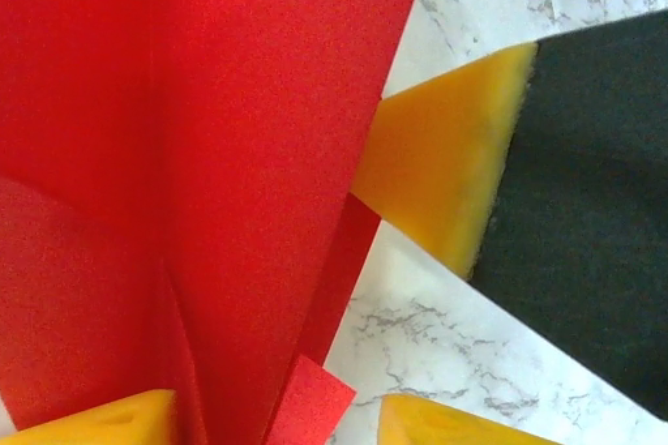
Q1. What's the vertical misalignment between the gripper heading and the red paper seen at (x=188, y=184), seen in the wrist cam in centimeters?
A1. 3.9 cm up.

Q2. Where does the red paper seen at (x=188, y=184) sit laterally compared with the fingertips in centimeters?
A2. 1.7 cm left.

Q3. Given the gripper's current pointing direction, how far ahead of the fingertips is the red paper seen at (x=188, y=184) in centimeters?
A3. 1.8 cm.

